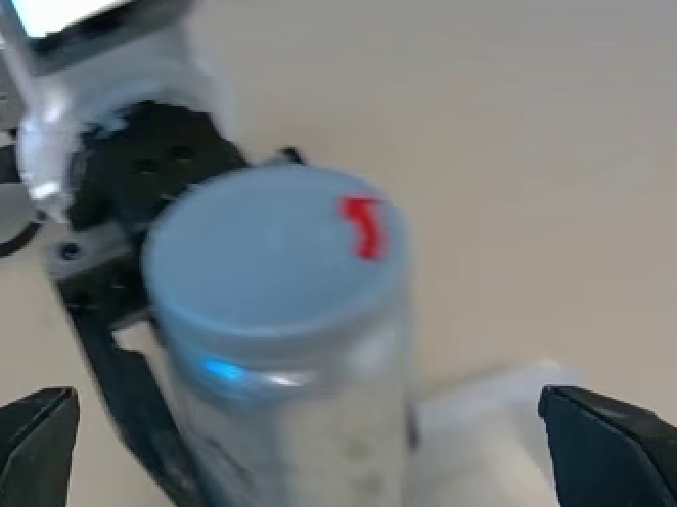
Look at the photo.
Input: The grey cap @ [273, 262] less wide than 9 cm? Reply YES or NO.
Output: YES
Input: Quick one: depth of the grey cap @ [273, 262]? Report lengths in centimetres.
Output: 14.3
